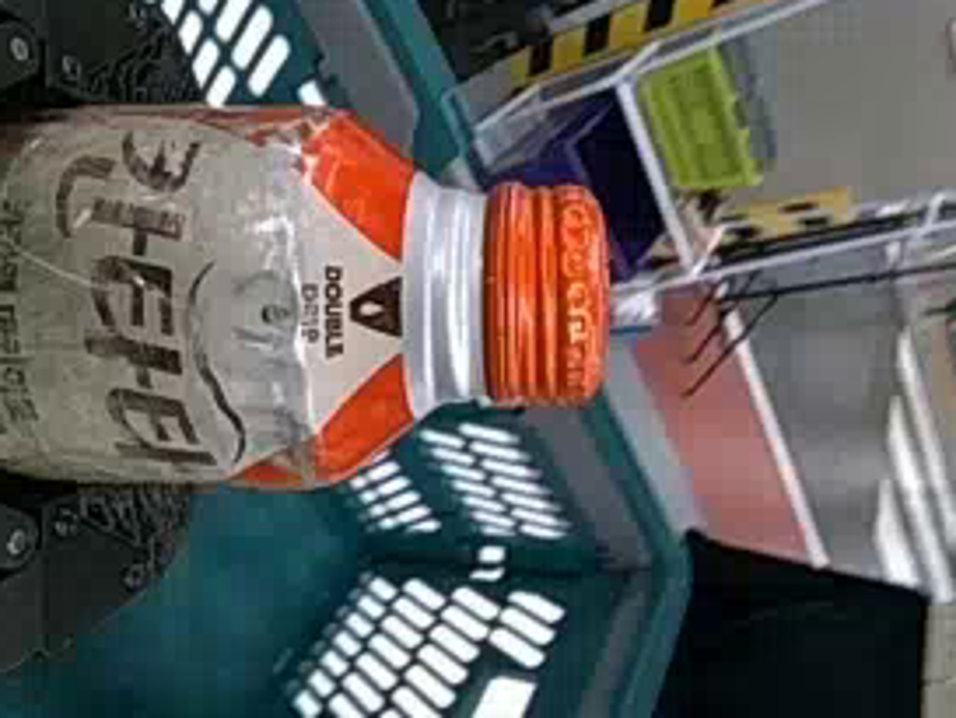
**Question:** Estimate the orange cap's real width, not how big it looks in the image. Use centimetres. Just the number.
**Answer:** 2.1

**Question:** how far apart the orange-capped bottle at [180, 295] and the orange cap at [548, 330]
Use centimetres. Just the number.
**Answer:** 5.8

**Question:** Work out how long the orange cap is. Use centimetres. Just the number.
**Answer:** 3.7

